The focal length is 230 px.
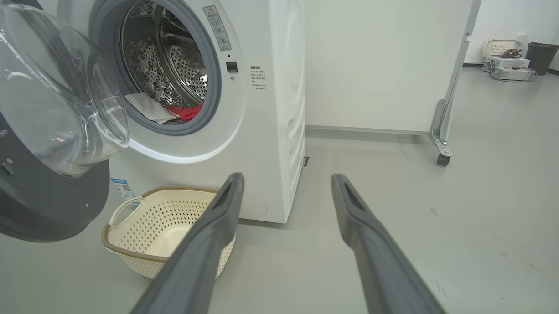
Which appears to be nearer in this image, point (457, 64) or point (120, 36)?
point (120, 36)

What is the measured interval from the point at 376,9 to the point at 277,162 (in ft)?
2.41

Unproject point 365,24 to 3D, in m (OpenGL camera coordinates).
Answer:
(0.325, 0.499, -0.879)

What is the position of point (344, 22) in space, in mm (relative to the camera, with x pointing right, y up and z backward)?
(246, 511, -891)

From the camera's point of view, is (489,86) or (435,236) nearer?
(435,236)

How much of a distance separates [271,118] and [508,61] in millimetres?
2794

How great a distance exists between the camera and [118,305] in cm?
46.6

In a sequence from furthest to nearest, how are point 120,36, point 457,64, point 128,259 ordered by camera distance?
point 457,64
point 120,36
point 128,259

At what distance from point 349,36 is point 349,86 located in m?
0.19

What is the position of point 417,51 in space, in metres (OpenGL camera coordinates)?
(0.530, 0.403, -0.880)

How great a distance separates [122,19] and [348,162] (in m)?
0.83

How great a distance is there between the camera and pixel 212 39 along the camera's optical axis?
1.489 feet

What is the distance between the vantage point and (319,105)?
1037 mm

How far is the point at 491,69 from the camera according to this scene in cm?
211.3

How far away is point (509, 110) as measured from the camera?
133.3 cm

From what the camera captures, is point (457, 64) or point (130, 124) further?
point (457, 64)

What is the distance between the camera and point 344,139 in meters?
1.11

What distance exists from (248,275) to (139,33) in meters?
0.70

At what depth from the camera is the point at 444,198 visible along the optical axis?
0.69 m

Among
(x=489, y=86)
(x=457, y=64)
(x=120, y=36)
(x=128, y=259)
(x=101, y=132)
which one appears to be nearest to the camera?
(x=101, y=132)

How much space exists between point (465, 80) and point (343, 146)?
5.689 ft

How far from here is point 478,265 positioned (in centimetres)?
47.5

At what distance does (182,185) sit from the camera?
637mm
